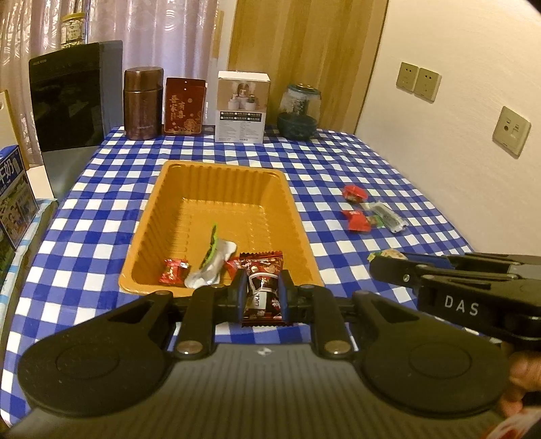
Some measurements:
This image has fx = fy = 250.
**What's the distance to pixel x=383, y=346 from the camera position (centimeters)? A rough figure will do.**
6 cm.

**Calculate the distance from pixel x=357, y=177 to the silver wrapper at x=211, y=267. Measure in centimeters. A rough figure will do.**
47 cm.

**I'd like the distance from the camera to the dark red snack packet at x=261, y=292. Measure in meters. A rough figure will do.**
0.14 m.

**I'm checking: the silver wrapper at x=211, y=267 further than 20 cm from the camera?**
Yes.

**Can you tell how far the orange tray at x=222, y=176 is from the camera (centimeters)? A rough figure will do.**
44 cm.

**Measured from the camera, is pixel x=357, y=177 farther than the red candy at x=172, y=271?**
Yes.

